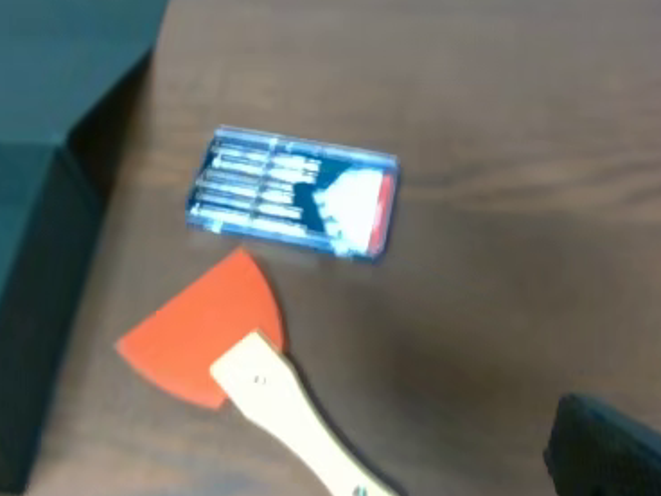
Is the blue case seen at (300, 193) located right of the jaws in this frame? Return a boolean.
true
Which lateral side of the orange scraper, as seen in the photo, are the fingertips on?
right
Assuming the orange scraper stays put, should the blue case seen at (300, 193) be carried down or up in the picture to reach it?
down
